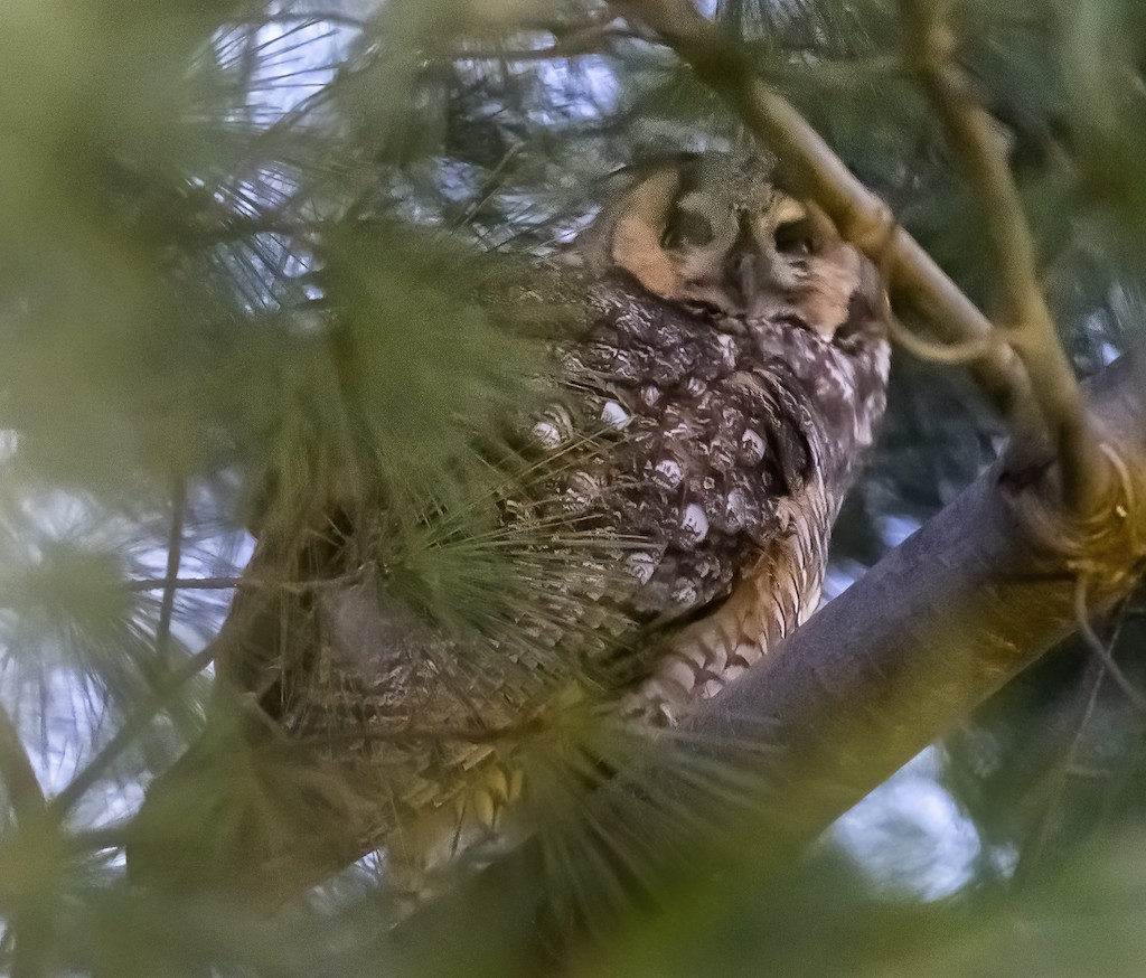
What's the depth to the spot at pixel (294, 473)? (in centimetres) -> Its depth is about 40.5 centimetres.
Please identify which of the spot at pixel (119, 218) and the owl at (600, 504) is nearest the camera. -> The spot at pixel (119, 218) is closest.
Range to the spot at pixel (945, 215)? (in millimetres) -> I'd estimate 441 millimetres.
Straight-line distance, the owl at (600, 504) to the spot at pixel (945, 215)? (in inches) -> My estimate is 6.2 inches.
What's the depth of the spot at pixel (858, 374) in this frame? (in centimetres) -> It's 66.4 centimetres away.
